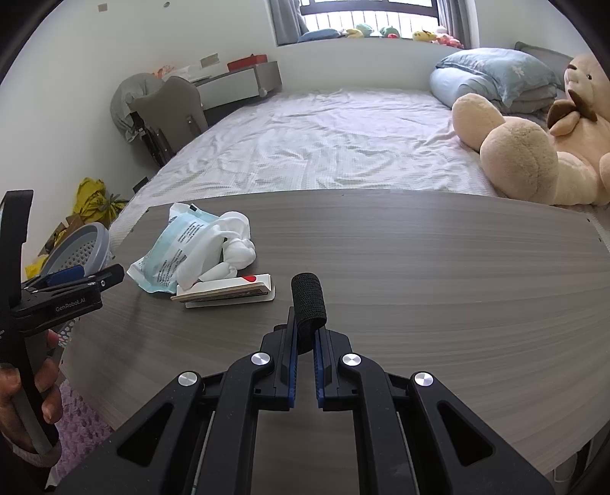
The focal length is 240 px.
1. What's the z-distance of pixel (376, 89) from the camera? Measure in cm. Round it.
117 centimeters.
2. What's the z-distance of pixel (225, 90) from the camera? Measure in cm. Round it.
109 centimeters.
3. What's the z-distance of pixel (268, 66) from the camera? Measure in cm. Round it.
112 centimeters.
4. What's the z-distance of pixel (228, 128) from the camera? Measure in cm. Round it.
91 centimeters.
